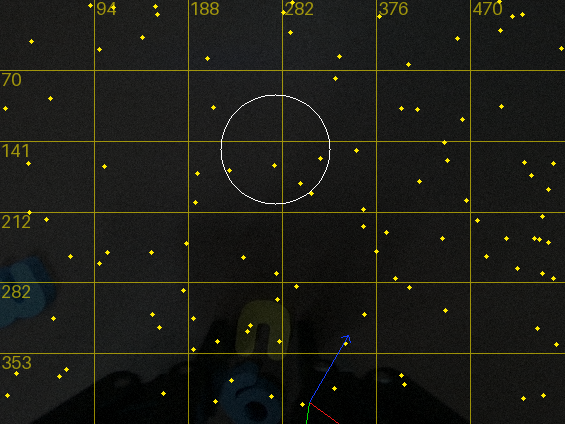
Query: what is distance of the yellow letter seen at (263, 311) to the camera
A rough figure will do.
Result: 144 mm
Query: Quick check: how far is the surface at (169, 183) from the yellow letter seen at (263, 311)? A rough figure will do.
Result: 66 mm
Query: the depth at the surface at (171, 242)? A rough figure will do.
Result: 147 mm
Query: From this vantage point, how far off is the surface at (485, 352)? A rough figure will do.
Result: 158 mm
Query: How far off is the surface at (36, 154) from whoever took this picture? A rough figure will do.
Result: 140 mm
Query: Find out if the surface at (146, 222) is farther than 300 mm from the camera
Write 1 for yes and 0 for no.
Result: 0
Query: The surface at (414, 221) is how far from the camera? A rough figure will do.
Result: 144 mm
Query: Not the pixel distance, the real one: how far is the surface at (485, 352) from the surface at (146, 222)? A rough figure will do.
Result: 164 mm
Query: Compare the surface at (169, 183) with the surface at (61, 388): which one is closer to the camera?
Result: the surface at (169, 183)
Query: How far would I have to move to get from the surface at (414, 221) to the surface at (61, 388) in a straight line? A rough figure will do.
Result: 183 mm
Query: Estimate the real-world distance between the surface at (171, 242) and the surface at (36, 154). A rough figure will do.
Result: 66 mm
